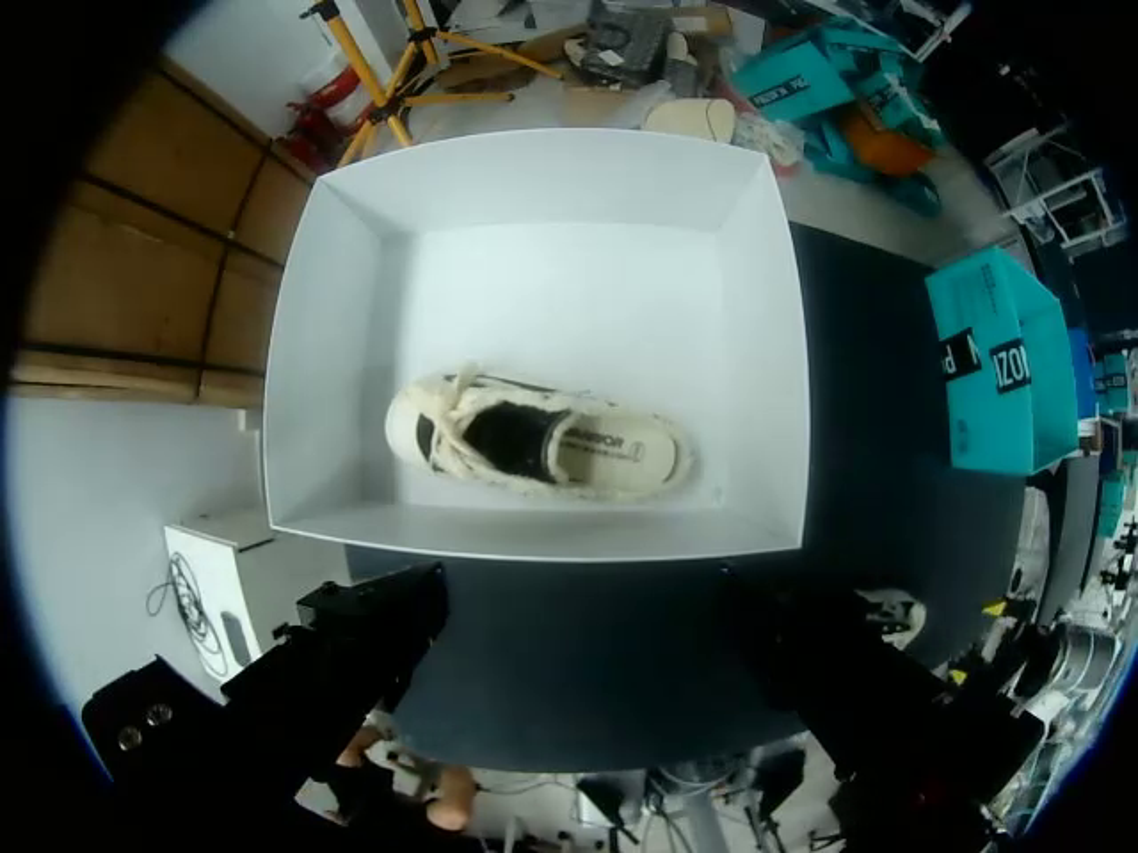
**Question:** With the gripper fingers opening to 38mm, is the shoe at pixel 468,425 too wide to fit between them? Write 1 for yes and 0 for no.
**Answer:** 1

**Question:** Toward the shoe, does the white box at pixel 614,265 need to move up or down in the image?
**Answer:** Down.

